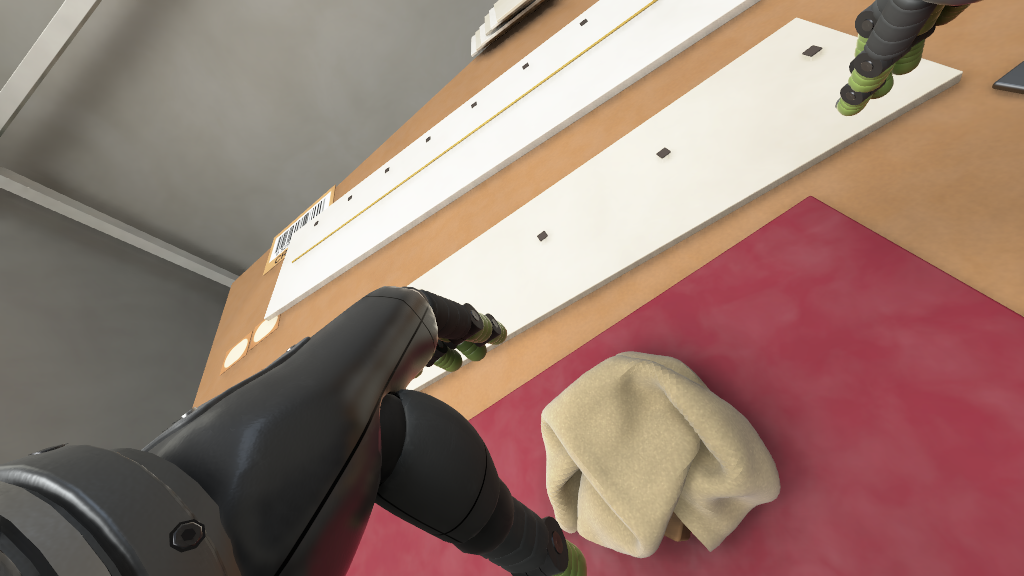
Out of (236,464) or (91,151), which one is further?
(91,151)

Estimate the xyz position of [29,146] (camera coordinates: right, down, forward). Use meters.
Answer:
(-2.013, -0.590, 1.515)

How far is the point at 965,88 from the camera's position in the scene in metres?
0.386

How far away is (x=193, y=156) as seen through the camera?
1717 millimetres

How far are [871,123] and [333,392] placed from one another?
589 mm

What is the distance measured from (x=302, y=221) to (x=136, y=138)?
1005mm

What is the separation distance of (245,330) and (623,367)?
4.142 ft

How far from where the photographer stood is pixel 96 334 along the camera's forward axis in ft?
5.029

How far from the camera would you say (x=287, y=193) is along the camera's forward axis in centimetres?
196.2

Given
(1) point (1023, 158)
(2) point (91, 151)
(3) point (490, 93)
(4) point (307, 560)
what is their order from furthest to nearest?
(2) point (91, 151) > (3) point (490, 93) > (1) point (1023, 158) > (4) point (307, 560)

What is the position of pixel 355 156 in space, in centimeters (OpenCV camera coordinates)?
(-83.8, -70.4, 194.4)

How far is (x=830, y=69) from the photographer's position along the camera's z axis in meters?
0.467

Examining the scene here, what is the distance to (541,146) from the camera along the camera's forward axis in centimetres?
75.8

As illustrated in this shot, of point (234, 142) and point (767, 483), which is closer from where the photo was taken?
point (767, 483)

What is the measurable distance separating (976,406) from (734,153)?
0.345 m

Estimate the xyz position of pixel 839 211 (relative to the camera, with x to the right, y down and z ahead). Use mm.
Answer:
(357, -83, 395)

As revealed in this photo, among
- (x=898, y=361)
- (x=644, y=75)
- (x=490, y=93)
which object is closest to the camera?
(x=898, y=361)

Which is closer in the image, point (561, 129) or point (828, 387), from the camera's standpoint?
point (828, 387)

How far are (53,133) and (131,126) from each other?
0.894ft

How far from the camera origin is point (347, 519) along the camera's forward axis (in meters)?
0.070

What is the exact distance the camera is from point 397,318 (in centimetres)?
11.5

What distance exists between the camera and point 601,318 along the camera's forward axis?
0.490 meters

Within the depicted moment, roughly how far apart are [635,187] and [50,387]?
6.864 feet
